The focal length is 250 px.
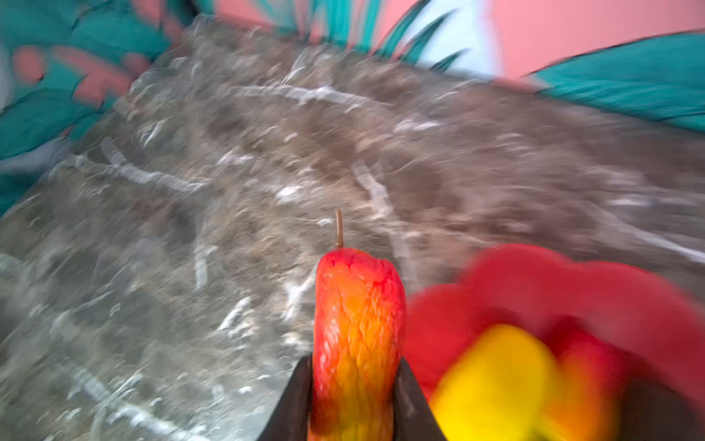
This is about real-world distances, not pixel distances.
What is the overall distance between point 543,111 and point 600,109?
2.46 inches

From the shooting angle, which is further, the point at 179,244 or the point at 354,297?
the point at 179,244

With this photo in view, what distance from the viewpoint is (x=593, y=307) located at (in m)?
0.19

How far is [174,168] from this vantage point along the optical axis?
360 mm

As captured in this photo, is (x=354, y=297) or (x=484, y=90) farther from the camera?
(x=484, y=90)

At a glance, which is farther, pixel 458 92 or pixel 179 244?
pixel 458 92

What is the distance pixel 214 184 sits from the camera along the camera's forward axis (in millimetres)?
339

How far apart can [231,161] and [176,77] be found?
23.4cm

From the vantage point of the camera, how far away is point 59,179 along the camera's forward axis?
38.6cm

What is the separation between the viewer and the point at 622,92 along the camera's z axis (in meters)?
0.28

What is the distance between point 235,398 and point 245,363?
0.093 ft

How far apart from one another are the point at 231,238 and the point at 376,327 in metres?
0.28

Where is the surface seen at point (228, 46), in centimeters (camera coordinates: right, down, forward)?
(-22.3, -31.0, 45.4)

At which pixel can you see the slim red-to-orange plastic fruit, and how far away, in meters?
(357,324), 0.072 meters

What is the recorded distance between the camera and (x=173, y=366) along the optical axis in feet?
0.84

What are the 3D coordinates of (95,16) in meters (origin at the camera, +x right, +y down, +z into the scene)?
(-0.425, -0.330, 0.414)

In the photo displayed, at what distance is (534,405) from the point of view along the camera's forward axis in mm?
164

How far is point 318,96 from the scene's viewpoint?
37.3 centimetres
